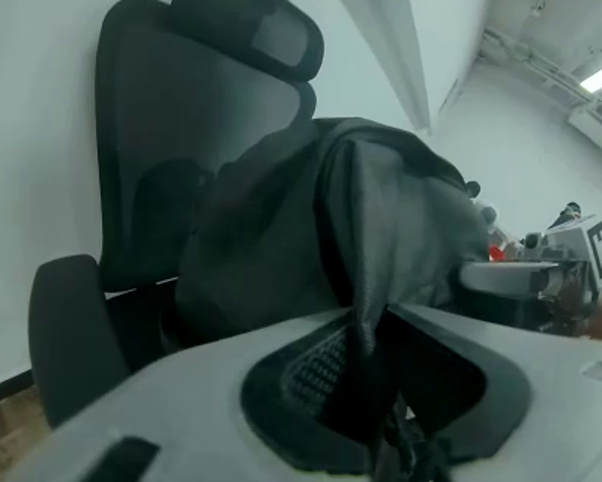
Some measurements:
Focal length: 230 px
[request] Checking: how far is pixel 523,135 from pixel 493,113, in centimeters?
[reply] 67.1
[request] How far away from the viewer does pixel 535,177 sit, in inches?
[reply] 93.5
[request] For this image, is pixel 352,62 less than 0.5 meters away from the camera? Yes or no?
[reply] no
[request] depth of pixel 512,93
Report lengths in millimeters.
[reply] 2158
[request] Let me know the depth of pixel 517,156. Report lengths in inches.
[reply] 96.6
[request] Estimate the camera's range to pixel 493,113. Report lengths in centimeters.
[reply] 245.5
